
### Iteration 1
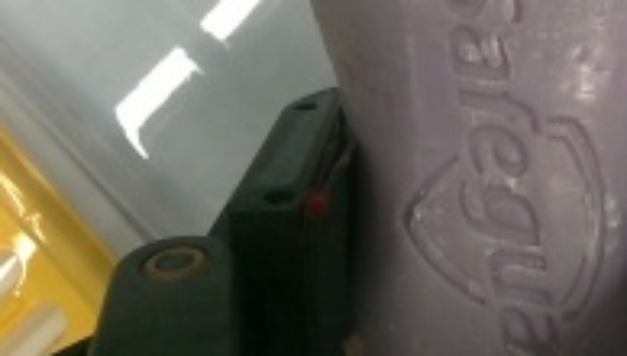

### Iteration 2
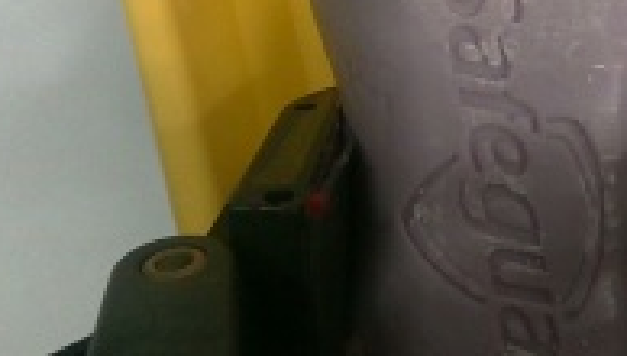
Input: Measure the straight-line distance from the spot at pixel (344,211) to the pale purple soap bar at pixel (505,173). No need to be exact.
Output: 2 centimetres
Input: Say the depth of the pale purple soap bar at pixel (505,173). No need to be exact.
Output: 7 centimetres
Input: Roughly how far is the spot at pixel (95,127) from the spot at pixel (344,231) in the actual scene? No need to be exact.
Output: 7 centimetres
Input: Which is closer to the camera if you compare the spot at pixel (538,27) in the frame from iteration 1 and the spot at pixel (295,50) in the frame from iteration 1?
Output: the spot at pixel (538,27) in the frame from iteration 1
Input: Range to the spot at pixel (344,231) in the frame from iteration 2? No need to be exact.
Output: 8 centimetres
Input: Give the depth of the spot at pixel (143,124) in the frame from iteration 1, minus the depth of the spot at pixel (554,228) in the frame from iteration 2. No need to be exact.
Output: 12 centimetres
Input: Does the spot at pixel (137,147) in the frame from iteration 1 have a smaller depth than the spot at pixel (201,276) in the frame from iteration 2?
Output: no
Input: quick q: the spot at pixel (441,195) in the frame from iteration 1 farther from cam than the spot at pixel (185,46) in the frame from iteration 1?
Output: no
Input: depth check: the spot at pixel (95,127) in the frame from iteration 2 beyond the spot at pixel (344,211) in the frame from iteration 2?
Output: yes
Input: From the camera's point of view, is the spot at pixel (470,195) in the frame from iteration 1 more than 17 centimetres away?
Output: no
